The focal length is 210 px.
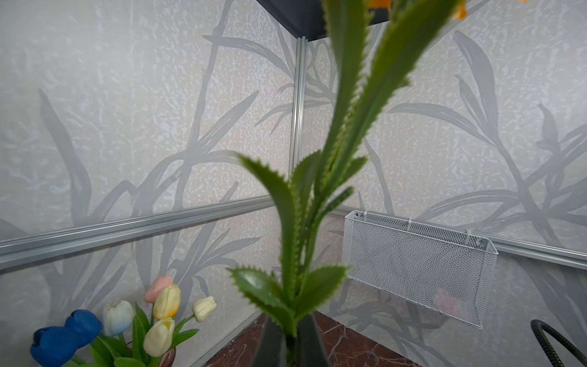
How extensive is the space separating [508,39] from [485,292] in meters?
0.577

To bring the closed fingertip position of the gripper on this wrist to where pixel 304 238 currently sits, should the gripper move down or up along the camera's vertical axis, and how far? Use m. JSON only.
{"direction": "up", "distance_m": 0.032}

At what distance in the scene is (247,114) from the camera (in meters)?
0.623

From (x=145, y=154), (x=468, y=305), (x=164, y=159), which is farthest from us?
(x=468, y=305)

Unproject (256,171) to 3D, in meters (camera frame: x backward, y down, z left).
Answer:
(-0.066, -0.003, 0.012)

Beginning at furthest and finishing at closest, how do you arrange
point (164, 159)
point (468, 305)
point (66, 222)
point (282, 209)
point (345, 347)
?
point (345, 347) → point (468, 305) → point (164, 159) → point (66, 222) → point (282, 209)

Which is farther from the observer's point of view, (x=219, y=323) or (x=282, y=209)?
(x=219, y=323)

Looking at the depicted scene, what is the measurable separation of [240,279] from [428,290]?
672 mm

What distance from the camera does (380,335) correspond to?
2.303 ft

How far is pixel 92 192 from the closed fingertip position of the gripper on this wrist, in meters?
0.435

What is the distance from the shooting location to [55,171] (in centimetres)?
31.6

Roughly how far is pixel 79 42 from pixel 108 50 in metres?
0.035

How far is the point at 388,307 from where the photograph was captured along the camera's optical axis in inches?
26.88

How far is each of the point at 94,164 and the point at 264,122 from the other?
1.456 feet

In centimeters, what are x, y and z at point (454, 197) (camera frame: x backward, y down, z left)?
(-57.4, 3.7, -45.4)

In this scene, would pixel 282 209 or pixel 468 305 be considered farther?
pixel 468 305

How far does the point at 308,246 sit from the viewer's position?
0.076 m

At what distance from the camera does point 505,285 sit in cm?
52.5

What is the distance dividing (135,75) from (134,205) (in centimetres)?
23.4

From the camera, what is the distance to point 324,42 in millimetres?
748

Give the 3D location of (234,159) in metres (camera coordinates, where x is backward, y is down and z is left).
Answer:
(-0.604, -0.063, 0.171)

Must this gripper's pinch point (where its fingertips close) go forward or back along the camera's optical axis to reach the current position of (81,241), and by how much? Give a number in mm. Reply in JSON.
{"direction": "forward", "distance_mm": 227}

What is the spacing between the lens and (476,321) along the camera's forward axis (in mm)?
485

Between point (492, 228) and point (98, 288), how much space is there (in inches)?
35.18

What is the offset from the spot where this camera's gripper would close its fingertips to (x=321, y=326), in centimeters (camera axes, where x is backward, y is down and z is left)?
(-60.1, 40.2, -10.0)

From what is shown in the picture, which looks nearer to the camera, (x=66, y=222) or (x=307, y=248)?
(x=307, y=248)

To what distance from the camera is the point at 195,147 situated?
49.9 centimetres
